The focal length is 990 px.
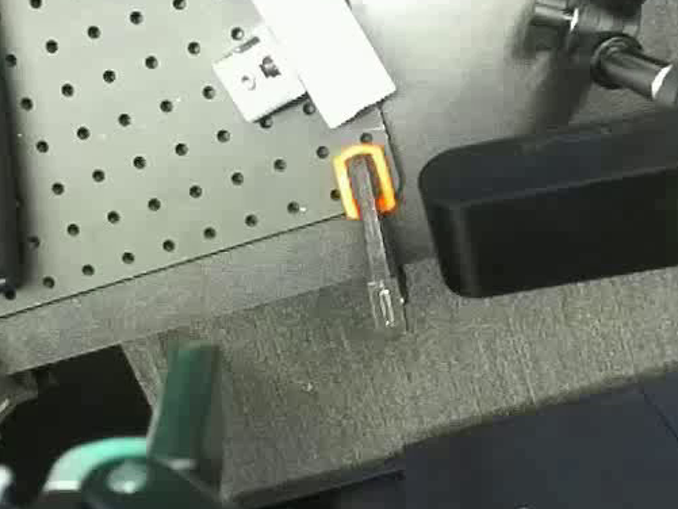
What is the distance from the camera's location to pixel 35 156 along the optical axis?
1.873ft

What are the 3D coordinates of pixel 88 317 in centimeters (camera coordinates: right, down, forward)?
(-15.1, 3.8, 59.6)

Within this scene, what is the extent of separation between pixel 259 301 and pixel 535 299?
80.3cm

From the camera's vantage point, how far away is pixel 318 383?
1.37m

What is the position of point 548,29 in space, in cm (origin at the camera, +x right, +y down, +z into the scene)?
(10.8, -11.7, 52.0)

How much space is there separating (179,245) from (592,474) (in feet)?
2.17

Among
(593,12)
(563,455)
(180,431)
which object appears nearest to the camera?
(180,431)

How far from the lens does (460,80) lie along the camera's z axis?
1.789 ft

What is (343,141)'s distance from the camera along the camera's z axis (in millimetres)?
554

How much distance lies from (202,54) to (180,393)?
43.5 centimetres

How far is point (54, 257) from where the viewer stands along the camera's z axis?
1.912ft

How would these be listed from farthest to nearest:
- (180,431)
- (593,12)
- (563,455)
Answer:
1. (563,455)
2. (593,12)
3. (180,431)

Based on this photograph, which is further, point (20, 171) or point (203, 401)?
point (20, 171)

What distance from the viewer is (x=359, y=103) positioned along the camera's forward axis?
528 mm

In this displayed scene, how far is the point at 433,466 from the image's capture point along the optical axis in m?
1.22

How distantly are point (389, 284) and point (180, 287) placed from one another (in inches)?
5.07

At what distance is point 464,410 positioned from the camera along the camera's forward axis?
53.74 inches

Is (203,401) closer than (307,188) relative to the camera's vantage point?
Yes

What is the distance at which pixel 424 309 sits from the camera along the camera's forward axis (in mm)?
1340

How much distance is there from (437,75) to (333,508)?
0.87 metres

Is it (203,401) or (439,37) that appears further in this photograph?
(439,37)

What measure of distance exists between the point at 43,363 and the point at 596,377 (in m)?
0.91

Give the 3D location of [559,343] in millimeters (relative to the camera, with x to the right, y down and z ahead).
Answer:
(296, 119, 1336)
